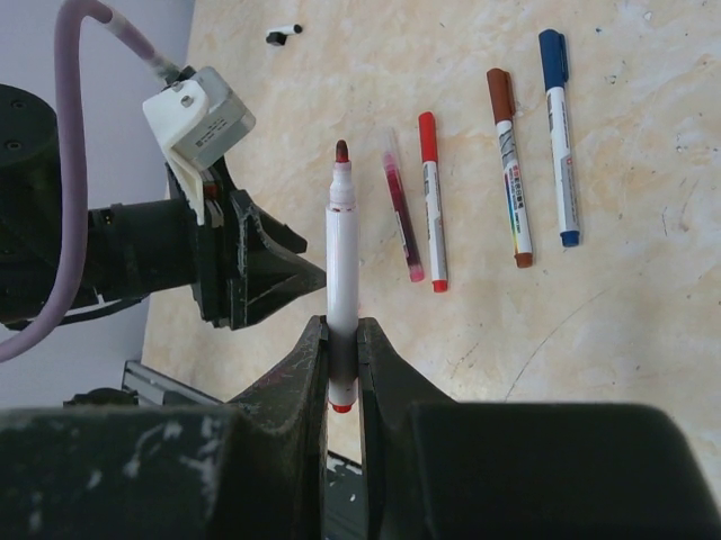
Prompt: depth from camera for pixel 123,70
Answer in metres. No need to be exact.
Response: 0.77 metres

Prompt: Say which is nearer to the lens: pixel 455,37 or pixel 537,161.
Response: Pixel 537,161

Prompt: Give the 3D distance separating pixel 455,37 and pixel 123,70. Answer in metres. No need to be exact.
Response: 0.68 metres

